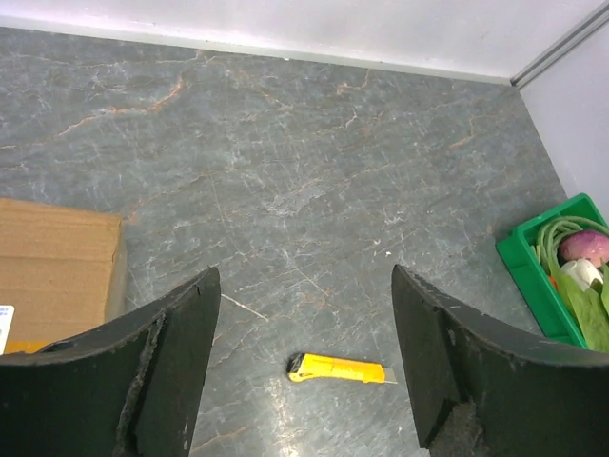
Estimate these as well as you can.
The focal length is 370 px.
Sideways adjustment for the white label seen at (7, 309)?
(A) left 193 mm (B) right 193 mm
A

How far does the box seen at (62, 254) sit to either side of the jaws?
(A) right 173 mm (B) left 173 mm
B

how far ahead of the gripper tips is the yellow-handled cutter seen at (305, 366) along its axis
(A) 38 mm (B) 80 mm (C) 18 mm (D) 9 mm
B

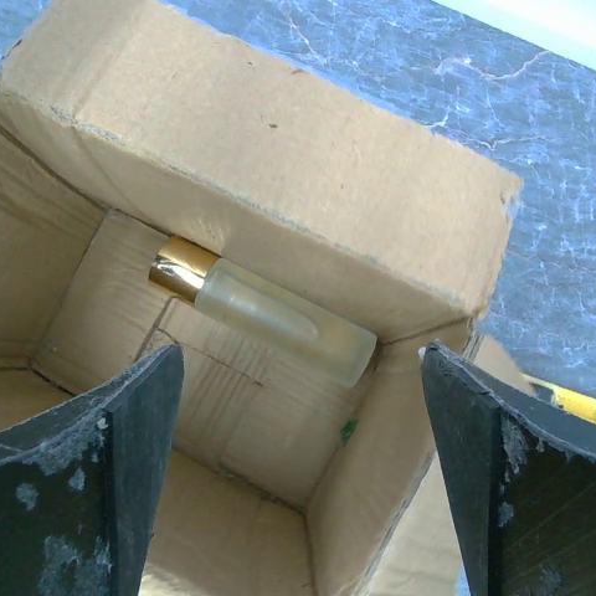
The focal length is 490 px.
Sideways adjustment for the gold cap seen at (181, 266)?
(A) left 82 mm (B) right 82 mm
A

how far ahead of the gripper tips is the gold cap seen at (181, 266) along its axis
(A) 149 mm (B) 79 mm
A

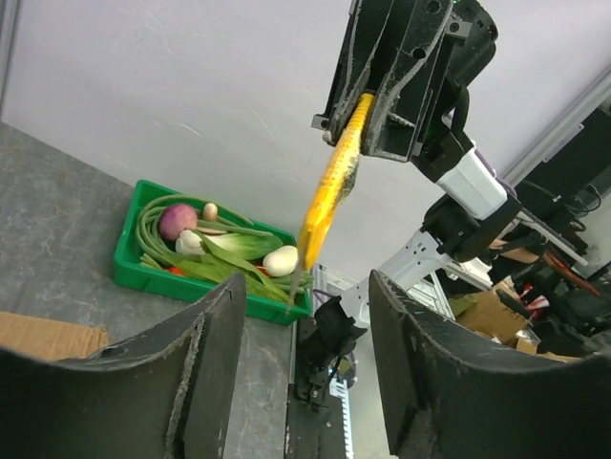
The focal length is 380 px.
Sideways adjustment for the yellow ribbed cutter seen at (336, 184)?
right 13 mm

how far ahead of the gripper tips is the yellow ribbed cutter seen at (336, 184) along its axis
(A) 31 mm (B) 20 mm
A

